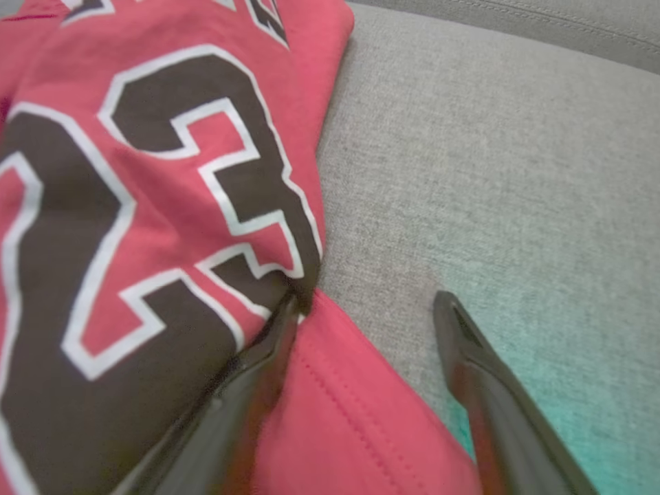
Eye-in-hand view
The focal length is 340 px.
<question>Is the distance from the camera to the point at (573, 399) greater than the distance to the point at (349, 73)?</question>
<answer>no</answer>
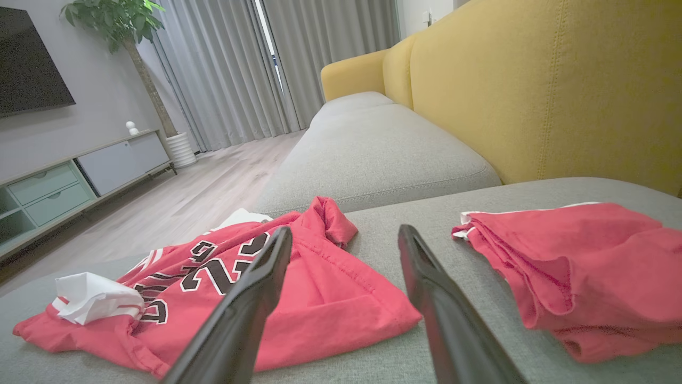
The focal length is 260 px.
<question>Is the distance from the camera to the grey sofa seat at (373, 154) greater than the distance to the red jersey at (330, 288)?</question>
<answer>yes</answer>
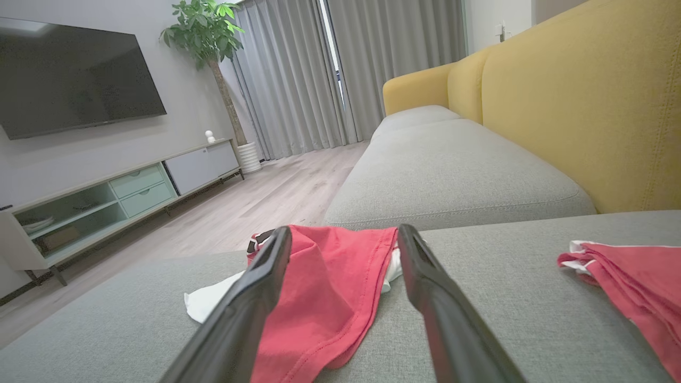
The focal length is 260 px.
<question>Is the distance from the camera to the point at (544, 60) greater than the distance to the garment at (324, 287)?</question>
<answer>yes</answer>
